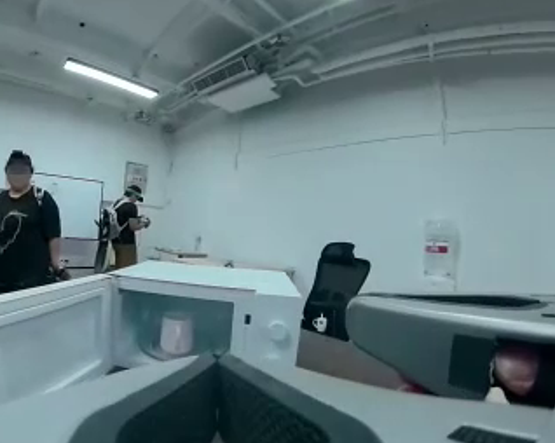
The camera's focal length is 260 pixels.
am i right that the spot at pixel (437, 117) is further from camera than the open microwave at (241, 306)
Yes
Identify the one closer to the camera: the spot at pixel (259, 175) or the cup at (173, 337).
That's the cup at (173, 337).
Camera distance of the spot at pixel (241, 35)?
Maybe 2.78m.
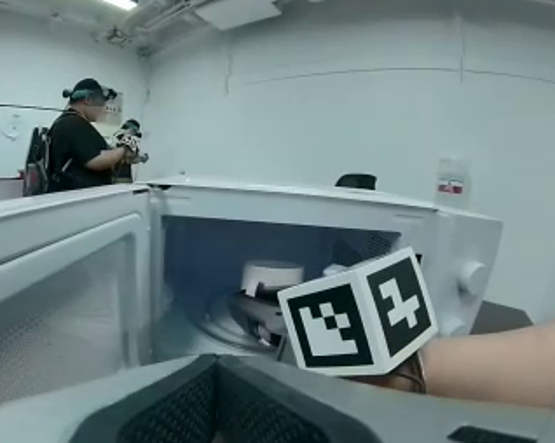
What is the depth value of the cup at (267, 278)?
It's about 0.34m away.
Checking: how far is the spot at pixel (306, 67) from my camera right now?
Estimated at 2.70m.
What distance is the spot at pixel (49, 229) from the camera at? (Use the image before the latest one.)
It's about 1.32m away.
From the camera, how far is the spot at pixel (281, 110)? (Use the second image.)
2.88m.
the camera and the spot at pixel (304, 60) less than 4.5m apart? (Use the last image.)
Yes
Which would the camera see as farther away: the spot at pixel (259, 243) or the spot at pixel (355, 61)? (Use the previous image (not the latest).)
The spot at pixel (259, 243) is further away.
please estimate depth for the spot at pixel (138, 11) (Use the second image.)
Somewhere near 2.52m.
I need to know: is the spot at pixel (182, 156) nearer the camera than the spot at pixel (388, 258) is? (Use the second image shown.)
No
